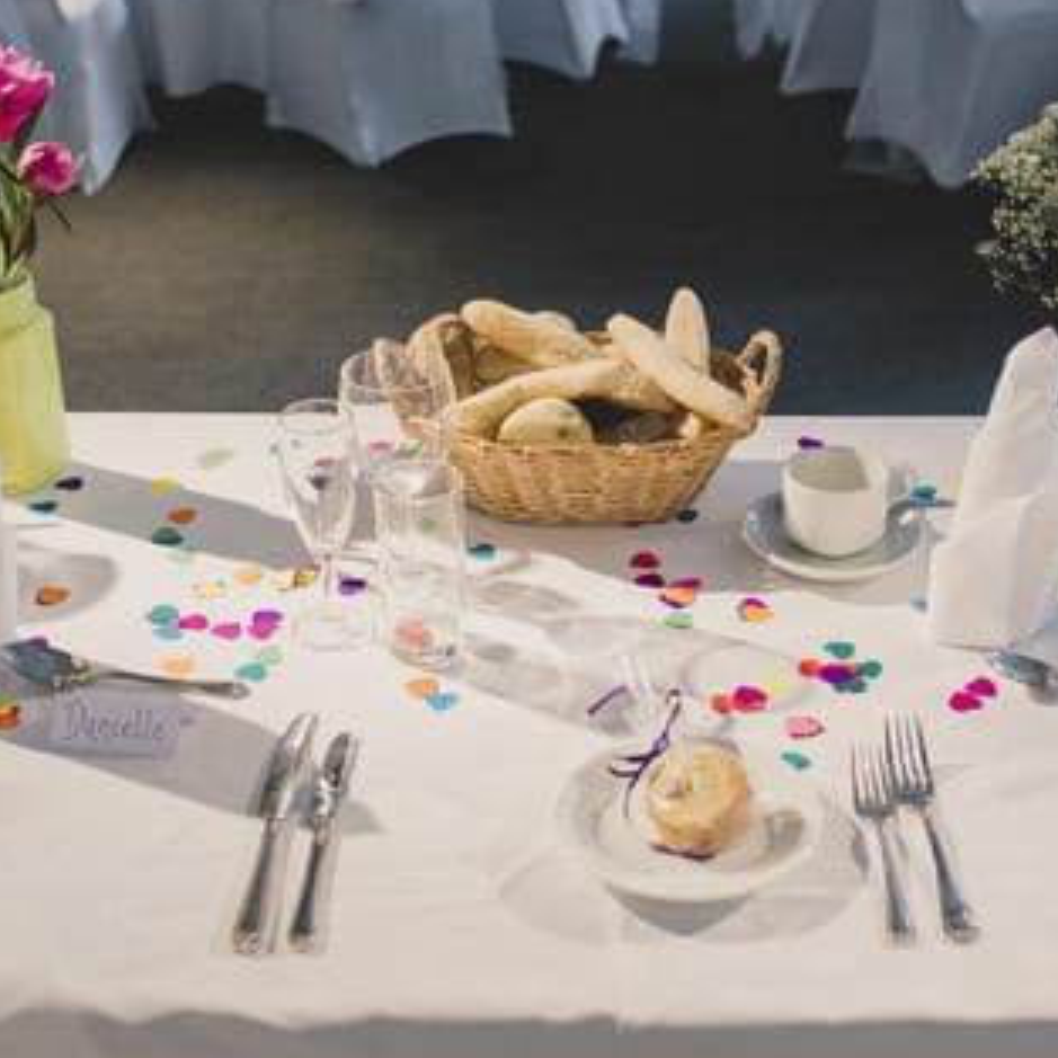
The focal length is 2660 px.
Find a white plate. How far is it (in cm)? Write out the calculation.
Location: (681, 873)
Endpoints: (562, 833), (812, 839)
Span in pixels = √((812 - 562)² + (839 - 833)²) = 250 px
True span ≈ 15.3 cm
Depth = focal length × true span / span in pixels = 2660 × 15.3 / 250 = 162.8 cm
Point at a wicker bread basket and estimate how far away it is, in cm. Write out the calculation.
Location: (606, 464)
Endpoints: (464, 478), (765, 410)
Span in pixels = √((765 - 464)² + (478 - 410)²) = 309 px
True span ≈ 22.7 cm
Depth = focal length × true span / span in pixels = 2660 × 22.7 / 309 = 195.4 cm
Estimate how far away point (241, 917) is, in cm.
158.4
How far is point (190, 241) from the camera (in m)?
4.291
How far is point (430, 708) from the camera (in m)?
1.782
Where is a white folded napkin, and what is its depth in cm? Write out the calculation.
Location: (1008, 508)
Endpoints: (978, 643), (1046, 329)
Span in pixels = √((1046 - 978)² + (643 - 329)²) = 321 px
True span ≈ 22.2 cm
Depth = focal length × true span / span in pixels = 2660 × 22.2 / 321 = 184.0 cm
